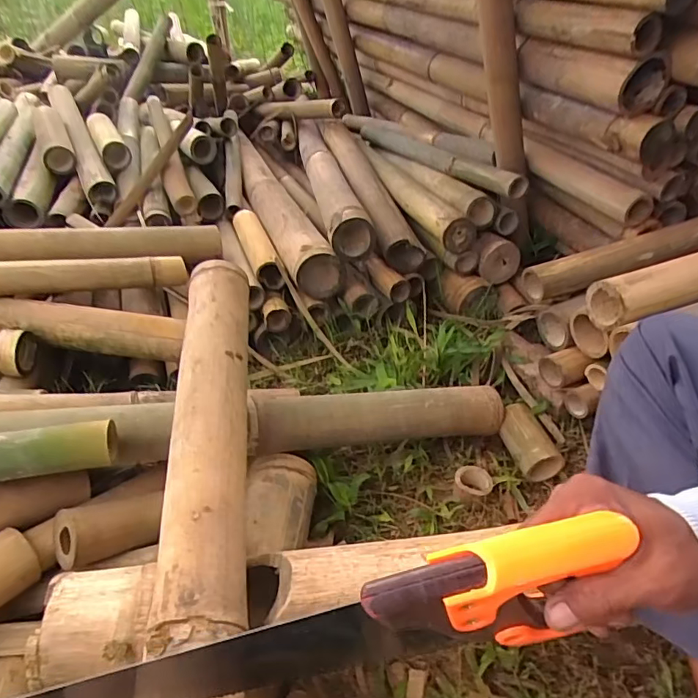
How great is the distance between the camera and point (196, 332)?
1.842 ft

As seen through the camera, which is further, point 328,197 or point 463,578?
point 328,197

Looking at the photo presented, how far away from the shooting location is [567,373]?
2.321ft

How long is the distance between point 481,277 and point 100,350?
658 mm

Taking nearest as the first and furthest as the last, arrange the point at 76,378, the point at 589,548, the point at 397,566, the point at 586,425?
1. the point at 589,548
2. the point at 397,566
3. the point at 586,425
4. the point at 76,378

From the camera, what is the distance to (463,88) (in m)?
1.038

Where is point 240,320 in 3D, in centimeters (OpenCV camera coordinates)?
(-12.6, -3.3, 58.9)

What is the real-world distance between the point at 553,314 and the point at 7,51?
1.882 meters

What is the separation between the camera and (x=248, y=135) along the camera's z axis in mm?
1525

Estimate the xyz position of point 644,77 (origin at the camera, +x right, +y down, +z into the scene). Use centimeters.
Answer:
(40.0, -36.8, 68.5)

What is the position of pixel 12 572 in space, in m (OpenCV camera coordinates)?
(-0.328, 0.218, 0.494)

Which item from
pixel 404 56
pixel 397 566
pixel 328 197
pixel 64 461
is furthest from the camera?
pixel 404 56

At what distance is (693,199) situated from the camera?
2.674 feet

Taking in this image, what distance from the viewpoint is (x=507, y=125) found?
2.765 ft

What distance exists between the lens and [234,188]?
1.240 m

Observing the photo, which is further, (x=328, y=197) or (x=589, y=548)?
(x=328, y=197)

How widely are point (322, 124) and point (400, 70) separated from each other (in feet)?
0.783

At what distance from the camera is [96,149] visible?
1153 mm

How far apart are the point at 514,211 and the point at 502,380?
330mm

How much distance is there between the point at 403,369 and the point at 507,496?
0.816ft

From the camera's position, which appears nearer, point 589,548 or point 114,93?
point 589,548

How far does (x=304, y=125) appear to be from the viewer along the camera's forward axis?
1436 millimetres

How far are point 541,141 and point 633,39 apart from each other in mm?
280
